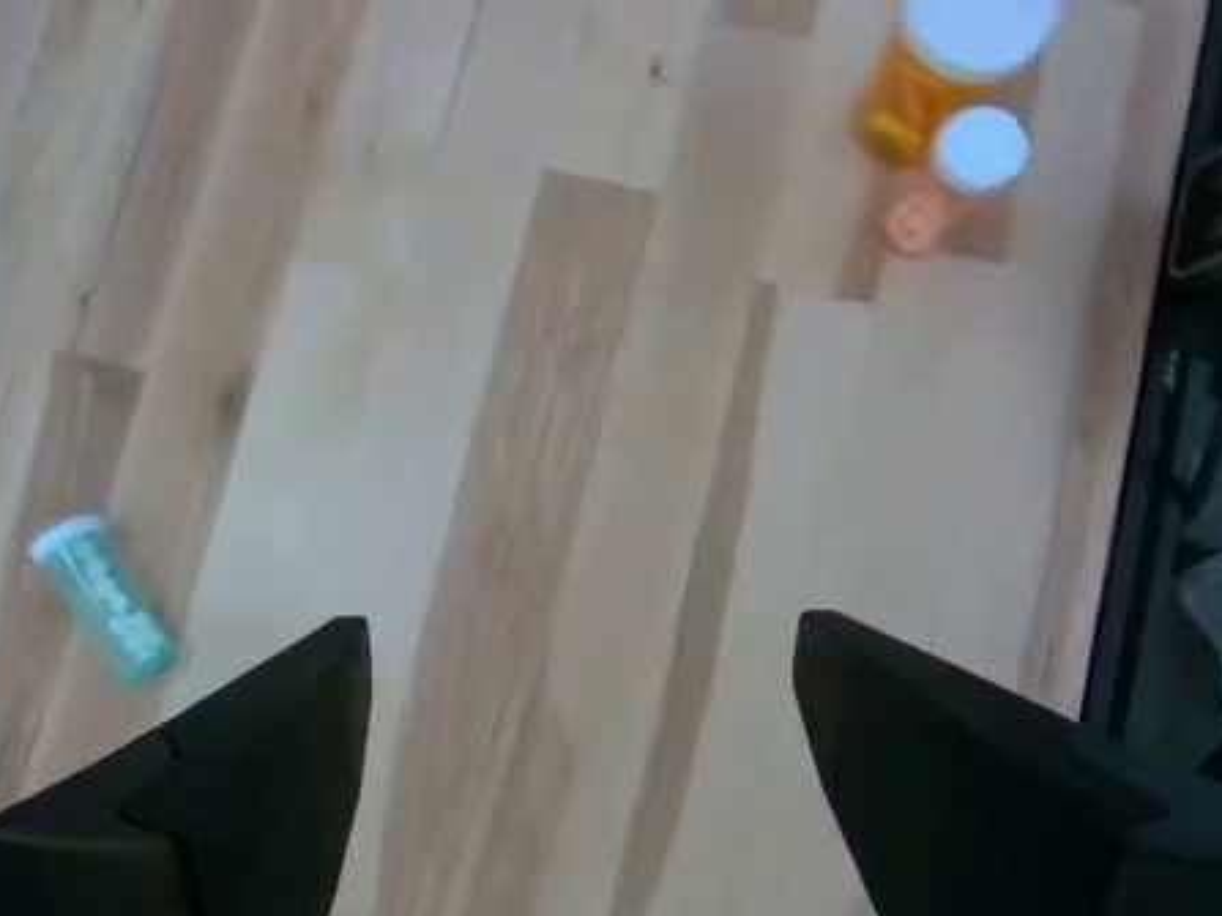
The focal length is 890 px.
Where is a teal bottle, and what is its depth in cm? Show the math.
Pixel: (107, 594)
Edge pixels: (58, 523), (158, 673)
Apparent span = sqrt((158 - 58)**2 + (673 - 523)**2) = 180 px
Physical span ~ 6.5 cm
Distance = focal length * physical span / apparent span = 890 * 6.5 / 180 = 32.1 cm
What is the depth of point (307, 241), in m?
0.351
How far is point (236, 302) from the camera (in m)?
0.350
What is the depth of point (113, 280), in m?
0.355
